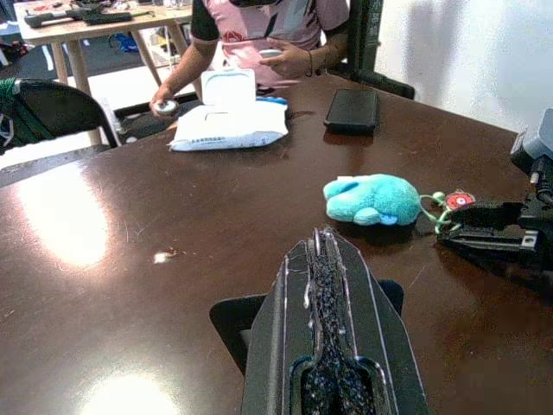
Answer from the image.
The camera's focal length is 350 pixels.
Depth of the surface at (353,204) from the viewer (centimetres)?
34.0 centimetres.

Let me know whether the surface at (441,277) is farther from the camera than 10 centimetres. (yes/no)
Yes.

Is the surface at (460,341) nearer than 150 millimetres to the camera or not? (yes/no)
No.

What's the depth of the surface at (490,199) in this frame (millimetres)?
386 millimetres.

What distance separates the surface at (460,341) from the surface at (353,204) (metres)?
0.144 metres.

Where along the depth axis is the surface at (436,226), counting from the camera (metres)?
0.353 metres.

